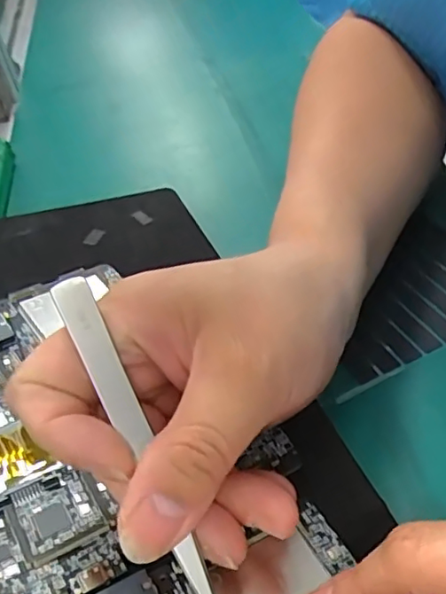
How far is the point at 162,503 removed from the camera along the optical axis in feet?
0.494

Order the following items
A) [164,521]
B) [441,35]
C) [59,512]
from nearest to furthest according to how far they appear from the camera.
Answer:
[164,521]
[59,512]
[441,35]

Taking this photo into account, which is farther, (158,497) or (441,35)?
(441,35)

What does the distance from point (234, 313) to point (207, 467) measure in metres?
0.047

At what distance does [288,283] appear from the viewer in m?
0.187

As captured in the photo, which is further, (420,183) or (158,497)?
(420,183)

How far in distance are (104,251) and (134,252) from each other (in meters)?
0.017

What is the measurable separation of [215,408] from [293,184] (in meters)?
0.137

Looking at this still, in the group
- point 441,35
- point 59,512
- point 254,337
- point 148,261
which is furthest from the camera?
point 148,261

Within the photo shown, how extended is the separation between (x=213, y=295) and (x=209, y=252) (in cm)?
17.0

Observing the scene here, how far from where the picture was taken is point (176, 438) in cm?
15.6

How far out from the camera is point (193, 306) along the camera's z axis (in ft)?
0.578

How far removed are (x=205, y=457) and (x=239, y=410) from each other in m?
0.017

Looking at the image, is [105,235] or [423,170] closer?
[423,170]

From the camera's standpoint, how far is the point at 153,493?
15.0cm

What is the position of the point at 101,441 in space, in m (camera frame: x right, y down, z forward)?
(-0.033, 0.040, 0.158)

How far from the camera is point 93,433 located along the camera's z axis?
0.160 m

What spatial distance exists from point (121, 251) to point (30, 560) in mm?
186

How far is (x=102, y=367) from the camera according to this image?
0.578ft

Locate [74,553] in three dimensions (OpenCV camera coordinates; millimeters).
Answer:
(-48, 84, 188)

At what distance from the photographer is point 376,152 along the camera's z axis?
262 millimetres

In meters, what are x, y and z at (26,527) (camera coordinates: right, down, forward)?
(-0.066, 0.078, 0.195)
